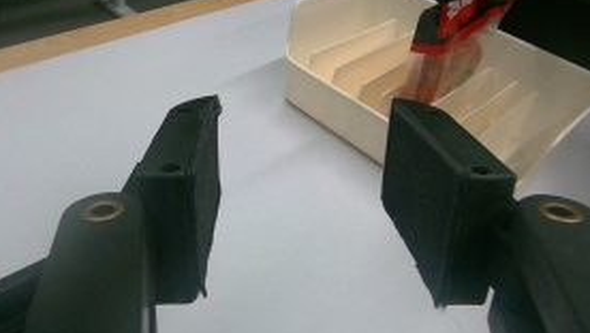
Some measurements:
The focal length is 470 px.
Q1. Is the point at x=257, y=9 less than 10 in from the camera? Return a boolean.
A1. false

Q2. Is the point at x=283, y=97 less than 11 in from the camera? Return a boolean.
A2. false

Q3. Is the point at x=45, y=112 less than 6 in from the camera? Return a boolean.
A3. false

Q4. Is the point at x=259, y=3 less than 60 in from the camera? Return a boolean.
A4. true

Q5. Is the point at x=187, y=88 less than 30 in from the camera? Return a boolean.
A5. true

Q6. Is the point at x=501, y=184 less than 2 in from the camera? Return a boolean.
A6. false

